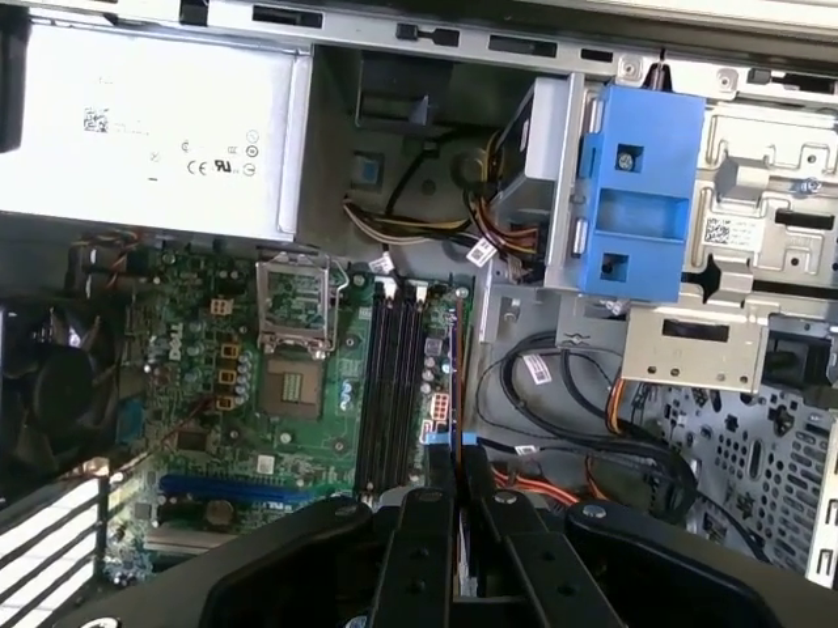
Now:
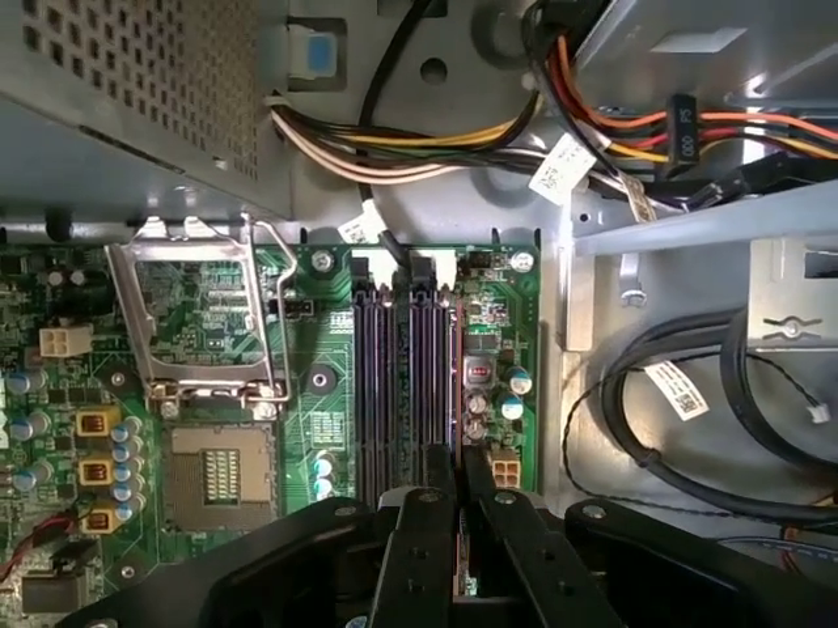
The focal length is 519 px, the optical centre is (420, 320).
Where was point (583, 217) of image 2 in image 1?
[497, 272]
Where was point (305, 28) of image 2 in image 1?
[363, 157]
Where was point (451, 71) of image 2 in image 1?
[437, 188]
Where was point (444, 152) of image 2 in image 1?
[428, 231]
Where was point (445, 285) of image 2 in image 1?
[420, 300]
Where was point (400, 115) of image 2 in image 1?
[407, 208]
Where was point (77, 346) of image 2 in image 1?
[228, 310]
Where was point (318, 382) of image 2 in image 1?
[349, 343]
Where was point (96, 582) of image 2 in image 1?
[216, 438]
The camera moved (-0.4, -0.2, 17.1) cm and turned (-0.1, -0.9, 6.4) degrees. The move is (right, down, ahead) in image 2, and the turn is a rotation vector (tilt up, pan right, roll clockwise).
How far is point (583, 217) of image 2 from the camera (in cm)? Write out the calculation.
Same point in image 1: (497, 272)
Lens distortion: small
With the camera's turn undone = (497, 272) rotated by (0.1, 0.9, -6.4) degrees = (499, 262)
Parallax in x = 499 - 583 = -84 px
Pixels from centre = 499 - 420 = 79 px
Depth = (focal length * move right - pixels from centre * move ahead) / parallax = (519 * (-0.4) - 79 * 17.1) / (-84) = (-207.6 - 1350.9) / (-84) = -1558.5 / (-84) = 18.6 cm
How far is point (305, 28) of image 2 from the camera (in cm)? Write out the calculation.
Same point in image 1: (363, 157)
Lens distortion: small
With the camera's turn undone = (363, 157) rotated by (0.1, 0.9, -6.4) degrees = (353, 163)
Parallax in y = 163 - 28 = 135 px
Pixels from centre = 163 - 320 = -157 px
Depth = (focal length * move down - pixels from centre * move ahead) / parallax = (519 * (-0.2) - (-157) * 17.1) / 135 = (-103.8 - (-2684.7)) / 135 = 2580.9 / 135 = 19.1 cm
